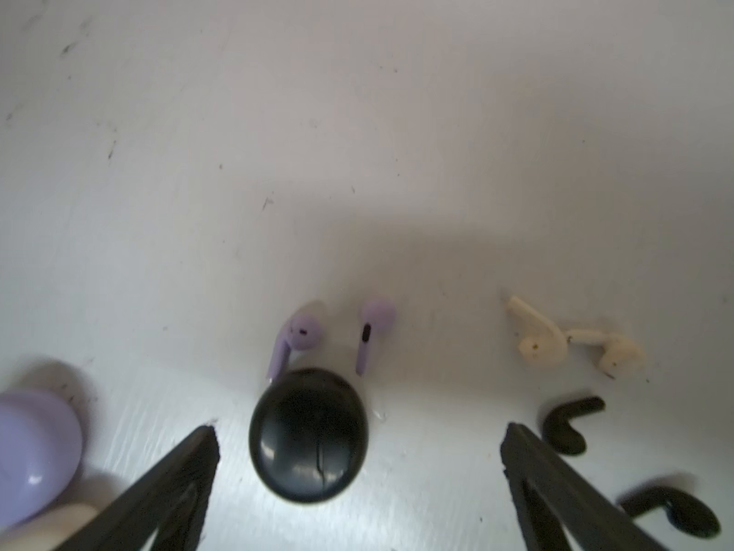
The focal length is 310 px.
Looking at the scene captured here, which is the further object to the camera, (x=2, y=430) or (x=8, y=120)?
(x=8, y=120)

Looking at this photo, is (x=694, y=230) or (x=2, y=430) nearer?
(x=2, y=430)

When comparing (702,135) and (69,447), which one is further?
(702,135)

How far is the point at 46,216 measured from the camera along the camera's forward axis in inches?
5.71

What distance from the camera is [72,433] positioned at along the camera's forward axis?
0.131m

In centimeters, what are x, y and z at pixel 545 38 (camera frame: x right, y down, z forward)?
(8.9, -11.2, 15.4)

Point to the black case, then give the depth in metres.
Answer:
[308,437], 0.123 metres

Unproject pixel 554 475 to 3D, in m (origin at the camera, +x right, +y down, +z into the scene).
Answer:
(0.044, 0.044, 0.075)

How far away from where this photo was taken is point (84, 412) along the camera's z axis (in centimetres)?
14.0

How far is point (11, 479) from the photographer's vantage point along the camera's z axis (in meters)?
0.121

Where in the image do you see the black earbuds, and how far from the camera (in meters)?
(564, 428), 0.136 meters

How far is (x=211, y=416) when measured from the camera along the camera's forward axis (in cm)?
14.1

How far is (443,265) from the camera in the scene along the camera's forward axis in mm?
146

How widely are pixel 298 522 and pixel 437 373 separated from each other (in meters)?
0.088

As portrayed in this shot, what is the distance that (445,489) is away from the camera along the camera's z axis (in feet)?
0.462

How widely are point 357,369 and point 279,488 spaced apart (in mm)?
52

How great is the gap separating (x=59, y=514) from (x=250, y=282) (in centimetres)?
11.5

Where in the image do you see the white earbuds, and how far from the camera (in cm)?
(536, 340), 13.6 cm

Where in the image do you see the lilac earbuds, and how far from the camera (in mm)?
(302, 334), 138 mm

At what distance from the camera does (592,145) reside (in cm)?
15.1

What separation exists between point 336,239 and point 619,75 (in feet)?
0.522
